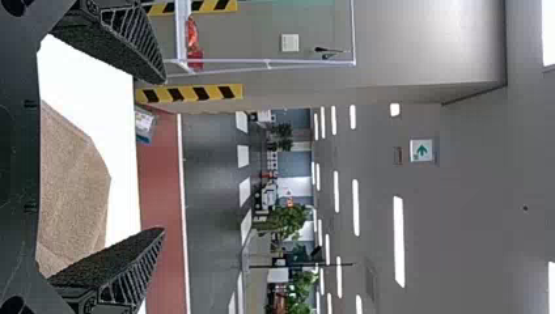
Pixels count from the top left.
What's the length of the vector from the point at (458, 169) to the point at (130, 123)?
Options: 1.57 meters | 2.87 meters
2.87 meters

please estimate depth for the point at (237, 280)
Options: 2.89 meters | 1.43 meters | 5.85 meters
5.85 meters

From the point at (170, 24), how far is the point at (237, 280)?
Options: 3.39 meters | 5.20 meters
5.20 meters

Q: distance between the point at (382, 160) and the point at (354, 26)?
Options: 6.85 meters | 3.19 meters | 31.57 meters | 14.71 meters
3.19 meters

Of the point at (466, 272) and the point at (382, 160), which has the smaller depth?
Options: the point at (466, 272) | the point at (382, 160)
the point at (466, 272)

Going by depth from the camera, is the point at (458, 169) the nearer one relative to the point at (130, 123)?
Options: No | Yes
No

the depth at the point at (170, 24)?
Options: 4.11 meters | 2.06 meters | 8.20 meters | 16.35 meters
2.06 meters

